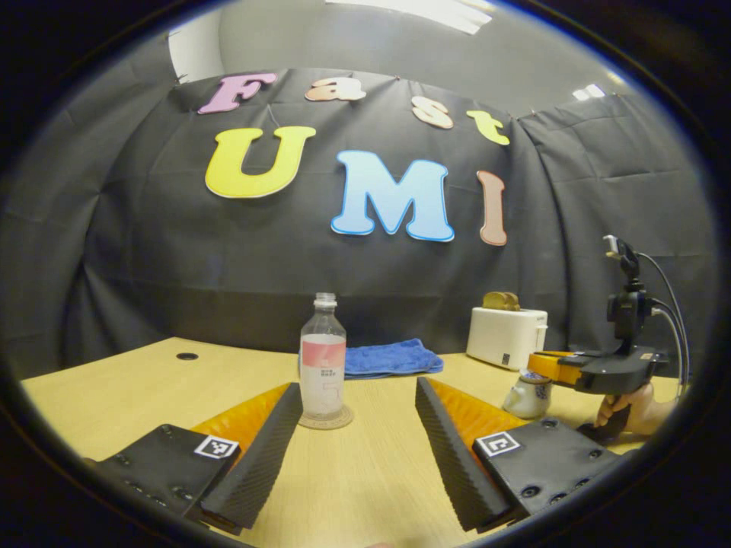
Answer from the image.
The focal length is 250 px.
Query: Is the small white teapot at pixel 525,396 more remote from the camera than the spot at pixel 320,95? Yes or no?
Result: no
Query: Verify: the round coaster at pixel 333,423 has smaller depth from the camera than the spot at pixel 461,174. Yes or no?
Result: yes
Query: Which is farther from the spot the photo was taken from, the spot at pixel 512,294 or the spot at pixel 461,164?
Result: spot at pixel 461,164
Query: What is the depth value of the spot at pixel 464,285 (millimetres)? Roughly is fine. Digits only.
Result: 727
